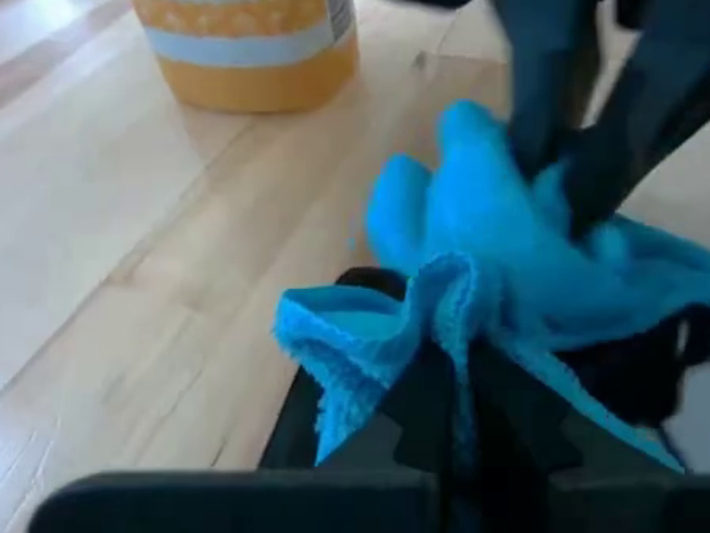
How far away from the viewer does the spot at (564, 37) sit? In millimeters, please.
I'd estimate 100 mm.
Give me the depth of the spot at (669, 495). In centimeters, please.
It's roughly 3.3 cm from the lens.
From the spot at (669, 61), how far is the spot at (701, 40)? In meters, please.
It's about 0.006 m.
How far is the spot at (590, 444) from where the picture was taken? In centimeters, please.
6.0 cm.
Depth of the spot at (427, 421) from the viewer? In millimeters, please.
Somewhere near 68 mm.
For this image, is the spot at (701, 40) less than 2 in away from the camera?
no
